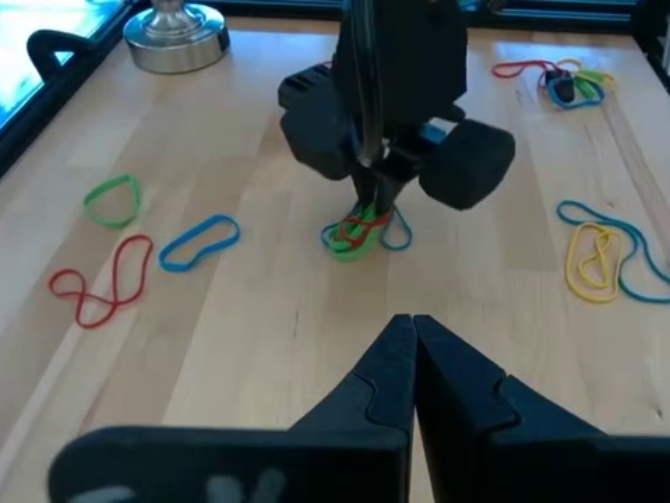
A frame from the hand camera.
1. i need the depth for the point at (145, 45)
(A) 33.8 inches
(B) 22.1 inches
B
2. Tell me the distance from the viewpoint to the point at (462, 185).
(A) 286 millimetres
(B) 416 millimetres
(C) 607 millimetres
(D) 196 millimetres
A
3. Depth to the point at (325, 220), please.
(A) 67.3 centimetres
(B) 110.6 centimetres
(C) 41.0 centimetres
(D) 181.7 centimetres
C
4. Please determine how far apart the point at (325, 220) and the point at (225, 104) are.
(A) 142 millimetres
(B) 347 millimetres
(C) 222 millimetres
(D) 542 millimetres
C
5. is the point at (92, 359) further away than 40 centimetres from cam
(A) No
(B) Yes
A
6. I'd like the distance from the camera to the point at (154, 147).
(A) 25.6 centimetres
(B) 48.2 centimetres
B
